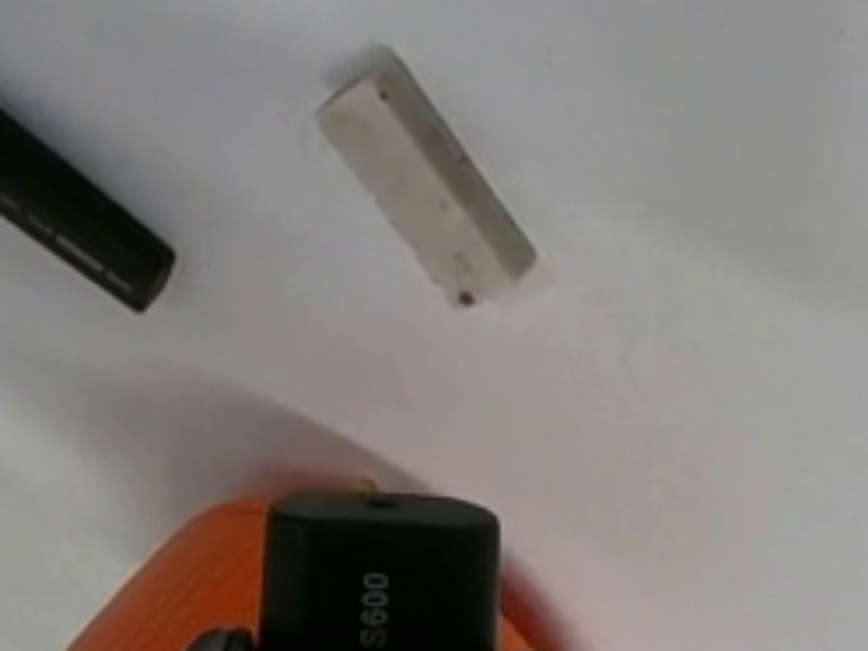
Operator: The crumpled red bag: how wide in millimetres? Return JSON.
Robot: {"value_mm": null}
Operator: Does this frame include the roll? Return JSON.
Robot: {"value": false}
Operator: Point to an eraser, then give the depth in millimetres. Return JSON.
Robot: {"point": [428, 176], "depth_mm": 287}
